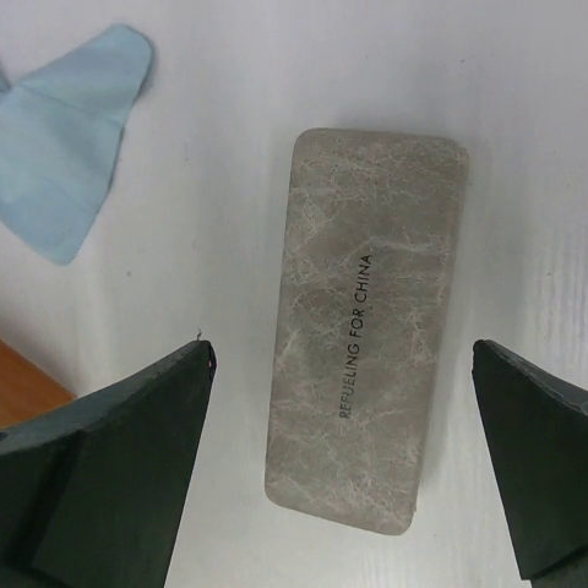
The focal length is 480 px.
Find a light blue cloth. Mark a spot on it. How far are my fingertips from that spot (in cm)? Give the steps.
Where the fingertips would meet: at (342, 349), depth ≈ 14.9 cm
Light blue cloth: at (38, 146), depth ≈ 23.2 cm
Forward = object depth - fingertip depth = 23.2 - 14.9 = 8.3 cm
Right of the fingertips ≈ -15.0 cm
Down from the fingertips ≈ -9.0 cm
Distance = √(forward² + right² + down²) = √(8.3² + (-15.0)² + (-9.0)²) = 19.4 cm
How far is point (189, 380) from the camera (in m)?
0.127
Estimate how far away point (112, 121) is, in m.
0.234
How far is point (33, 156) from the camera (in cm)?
23.8
